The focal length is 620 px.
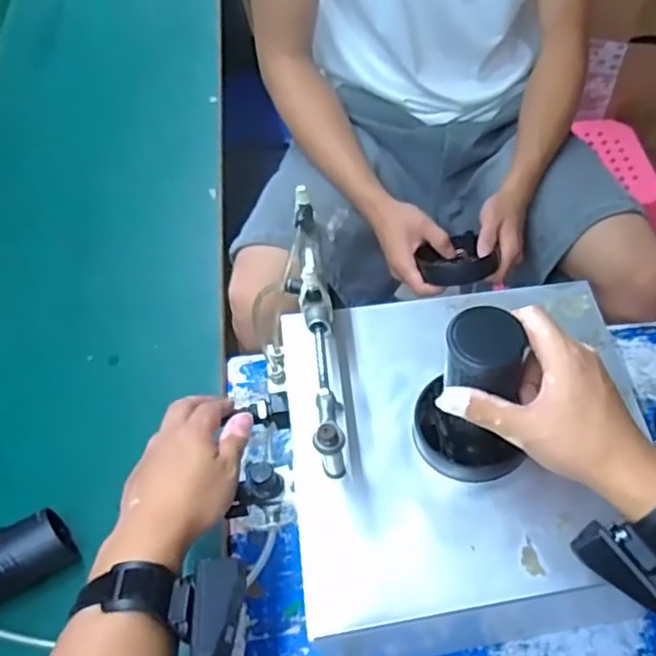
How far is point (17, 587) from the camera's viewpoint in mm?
604

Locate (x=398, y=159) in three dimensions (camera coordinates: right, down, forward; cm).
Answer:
(10.8, -22.2, 92.3)

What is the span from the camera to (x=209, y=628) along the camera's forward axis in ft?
1.30

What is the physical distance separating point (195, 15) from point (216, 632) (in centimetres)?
115.6

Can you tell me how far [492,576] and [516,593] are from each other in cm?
2.2

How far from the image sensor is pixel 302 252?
58.2 cm

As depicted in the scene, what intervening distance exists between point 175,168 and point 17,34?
0.47 metres

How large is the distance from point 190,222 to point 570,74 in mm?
548

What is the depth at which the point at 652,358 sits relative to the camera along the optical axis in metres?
0.72

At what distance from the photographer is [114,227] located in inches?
38.87

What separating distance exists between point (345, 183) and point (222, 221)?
215mm

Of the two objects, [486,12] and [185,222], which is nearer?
[486,12]

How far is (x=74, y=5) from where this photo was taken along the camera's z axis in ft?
4.46

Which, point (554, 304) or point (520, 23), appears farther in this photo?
point (520, 23)

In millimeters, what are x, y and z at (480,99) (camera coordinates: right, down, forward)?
(220, -304, 917)

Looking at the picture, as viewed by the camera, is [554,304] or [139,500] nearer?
[139,500]

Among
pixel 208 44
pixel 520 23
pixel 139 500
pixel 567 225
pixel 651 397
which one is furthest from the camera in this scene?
pixel 208 44

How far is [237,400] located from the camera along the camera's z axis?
758 millimetres

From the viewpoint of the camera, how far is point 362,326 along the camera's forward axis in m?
0.59

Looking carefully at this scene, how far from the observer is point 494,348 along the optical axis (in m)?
0.42

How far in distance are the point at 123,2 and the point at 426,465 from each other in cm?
117.0

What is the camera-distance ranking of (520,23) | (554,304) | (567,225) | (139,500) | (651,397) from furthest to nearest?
(520,23), (567,225), (651,397), (554,304), (139,500)

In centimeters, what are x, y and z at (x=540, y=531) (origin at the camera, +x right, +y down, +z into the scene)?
(16.5, 15.8, 44.2)
